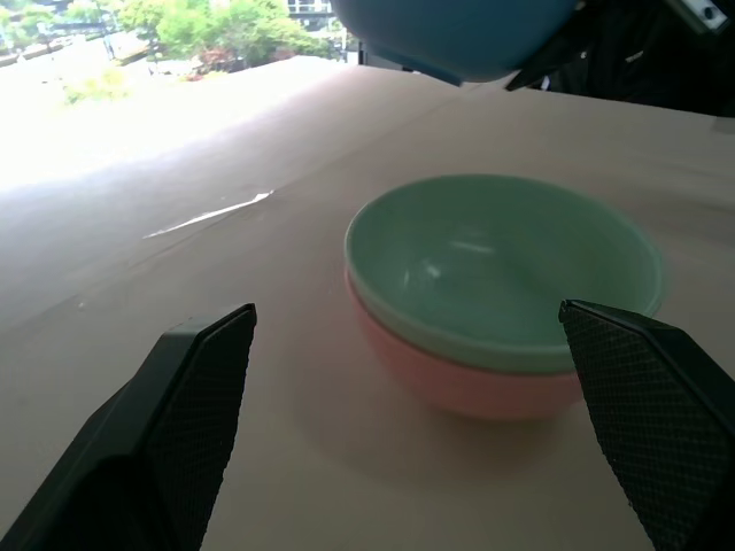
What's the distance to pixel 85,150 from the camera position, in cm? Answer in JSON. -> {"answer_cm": 50.0}
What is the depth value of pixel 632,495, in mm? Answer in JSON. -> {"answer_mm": 76}
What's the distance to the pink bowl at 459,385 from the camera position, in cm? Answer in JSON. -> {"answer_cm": 16.8}
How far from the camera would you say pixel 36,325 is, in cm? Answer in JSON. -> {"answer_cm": 26.3}
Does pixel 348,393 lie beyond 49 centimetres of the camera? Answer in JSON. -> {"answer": false}
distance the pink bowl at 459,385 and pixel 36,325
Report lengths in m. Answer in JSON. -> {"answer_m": 0.247}
